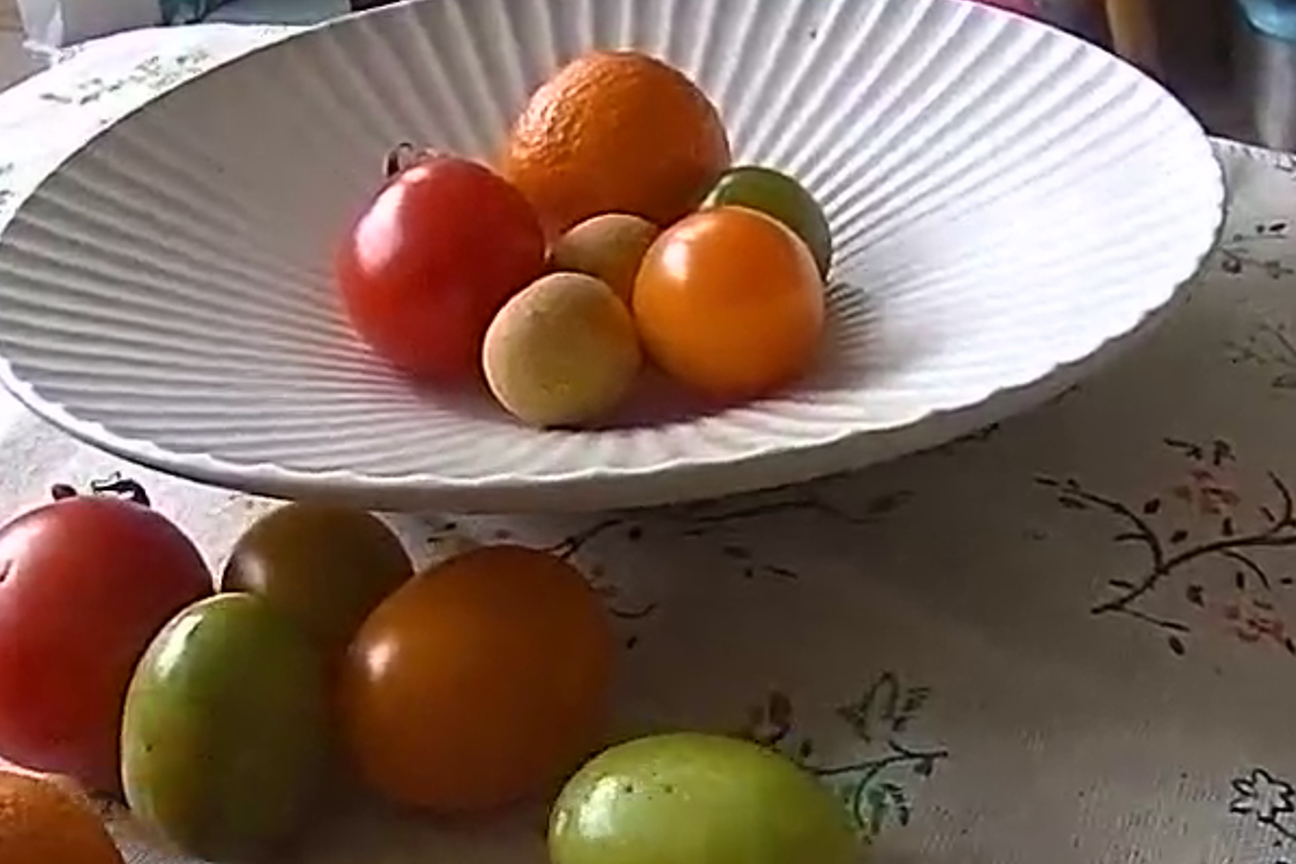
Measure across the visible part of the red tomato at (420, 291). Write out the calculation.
Real size ≈ 3.6 cm
Opposite edges: (381, 357), (494, 169)
Apparent size = sqrt((494 - 381)^2 + (357 - 169)^2) = 219 px
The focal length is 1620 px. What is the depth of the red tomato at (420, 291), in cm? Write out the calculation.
Depth = focal length * real size / apparent size = 1620 * 3.6 / 219 = 26.6 cm
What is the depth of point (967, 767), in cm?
19.6
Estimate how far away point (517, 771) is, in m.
0.194
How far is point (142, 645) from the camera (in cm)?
20.0
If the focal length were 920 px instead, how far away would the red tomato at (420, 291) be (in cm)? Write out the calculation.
Depth = focal length * real size / apparent size = 920 * 3.6 / 219 = 15.1 cm
